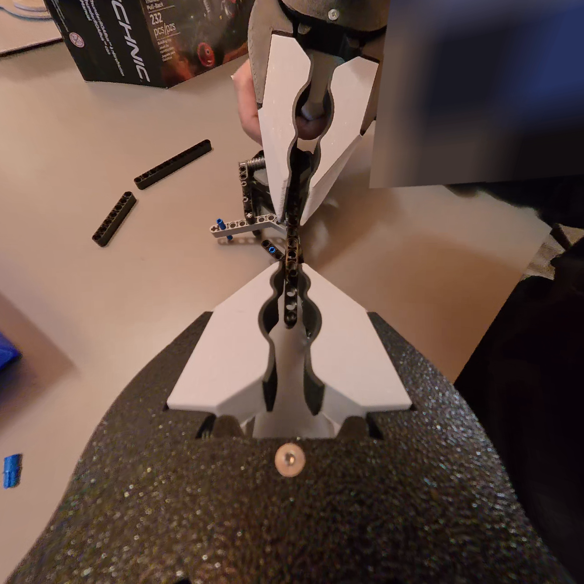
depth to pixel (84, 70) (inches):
11
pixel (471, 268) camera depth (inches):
9
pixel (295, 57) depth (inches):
6
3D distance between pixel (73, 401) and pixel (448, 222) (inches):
14
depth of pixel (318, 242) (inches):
9
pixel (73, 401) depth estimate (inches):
6
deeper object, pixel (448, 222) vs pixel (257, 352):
pixel (448, 222)
